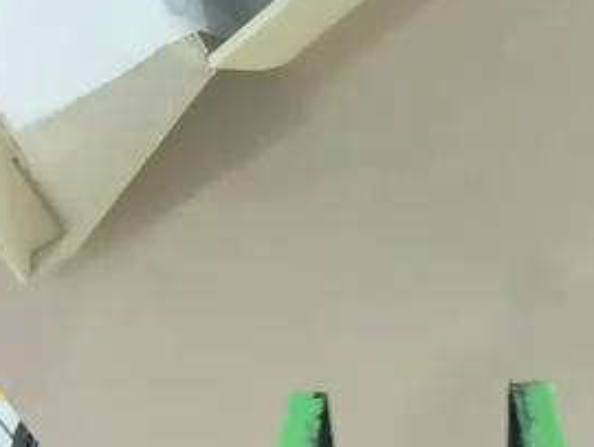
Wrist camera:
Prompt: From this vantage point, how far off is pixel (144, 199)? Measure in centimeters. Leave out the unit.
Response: 48.0

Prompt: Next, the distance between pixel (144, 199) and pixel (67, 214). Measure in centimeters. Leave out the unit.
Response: 5.6

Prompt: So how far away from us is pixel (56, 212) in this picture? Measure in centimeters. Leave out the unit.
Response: 49.6

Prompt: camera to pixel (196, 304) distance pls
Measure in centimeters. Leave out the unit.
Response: 48.6

